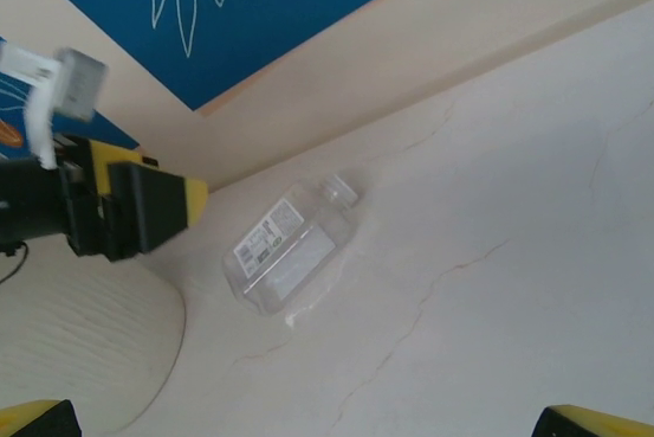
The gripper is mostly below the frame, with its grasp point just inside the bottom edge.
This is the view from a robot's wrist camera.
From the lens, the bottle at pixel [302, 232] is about 0.464 m away.
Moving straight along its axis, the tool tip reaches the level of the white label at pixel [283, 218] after 0.392 m.
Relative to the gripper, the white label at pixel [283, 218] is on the left.
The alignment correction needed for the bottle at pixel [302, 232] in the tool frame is 0.001 m to the left and 0.113 m down.
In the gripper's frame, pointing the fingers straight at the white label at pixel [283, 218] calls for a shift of 0.021 m to the left and 0.112 m down.
